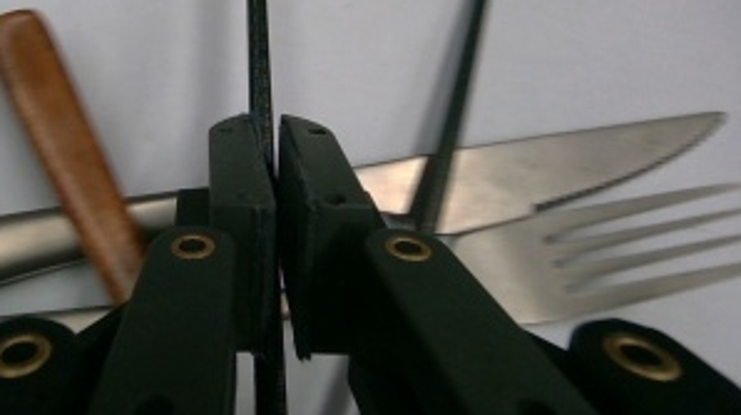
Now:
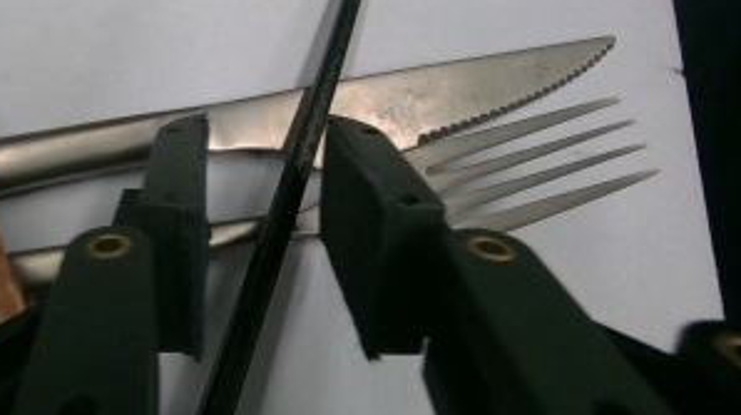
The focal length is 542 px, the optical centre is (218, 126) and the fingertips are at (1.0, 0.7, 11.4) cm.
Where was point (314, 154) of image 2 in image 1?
[436, 220]
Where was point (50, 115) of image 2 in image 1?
[193, 172]
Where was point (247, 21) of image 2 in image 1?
[365, 89]
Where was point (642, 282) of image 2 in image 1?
out of view
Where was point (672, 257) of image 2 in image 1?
out of view
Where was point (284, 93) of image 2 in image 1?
[402, 159]
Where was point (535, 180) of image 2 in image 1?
[654, 255]
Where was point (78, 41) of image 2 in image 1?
[213, 104]
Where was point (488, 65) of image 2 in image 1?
[597, 138]
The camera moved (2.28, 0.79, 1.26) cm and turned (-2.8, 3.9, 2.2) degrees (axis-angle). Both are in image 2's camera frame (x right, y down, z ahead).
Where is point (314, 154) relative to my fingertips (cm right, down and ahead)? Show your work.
Same point in image 1: (436, 220)
Lens distortion: small
Without the rotation = (436, 220) rotated by (2.8, -3.9, -2.2) degrees = (396, 184)
Disparity in x = 396 − 314 = 82 px
Pixels from centre = 396 − 218 = 178 px
Depth = (focal length × move right − pixels from centre × move ahead) ÷ disparity = (542 × 2.28 − 178 × 1.26) ÷ 82 = (1235.76 − 224.28) ÷ 82 = 1011.48 ÷ 82 = 12.3 cm
Right of the camera = (x − centre x) × depth ÷ focal length = (314 − 218) × 12.3 ÷ 542 = 2.2 cm
Down from the camera = (y − centre y) × depth ÷ focal length = (154 − 126) × 12.3 ÷ 542 = 0.6 cm
Offset = (right, down, depth) − fingertips = (2.2, 0.6, 12.3) − (1.0, 0.7, 11.4) = (1.2, -0.1, 0.9) cm
Would closing now pinch that exact spot? maybe
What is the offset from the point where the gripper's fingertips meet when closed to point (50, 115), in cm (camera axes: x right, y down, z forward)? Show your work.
Same point in image 1: (193, 172)
Lens distortion: small
Without the rotation = (193, 172) rotated by (2.8, -3.9, -2.2) degrees = (157, 147)
Disparity in x = 157 − 50 = 107 px
Pixels from centre = 157 − 218 = -61 px
Depth = (focal length × move right − pixels from centre × move ahead) ÷ disparity = (542 × 2.28 − (-61) × 1.26) ÷ 107 = (1235.76 − (-76.86)) ÷ 107 = 1312.62 ÷ 107 = 12.3 cm
Right of the camera = (x − centre x) × depth ÷ focal length = (50 − 218) × 12.3 ÷ 542 = -3.8 cm
Down from the camera = (y − centre y) × depth ÷ focal length = (115 − 126) × 12.3 ÷ 542 = -0.2 cm
Offset = (right, down, depth) − fingertips = (-3.8, -0.2, 12.3) − (1.0, 0.7, 11.4) = (-4.8, -0.9, 0.9) cm
Would closing now pinch that exact spot? maybe
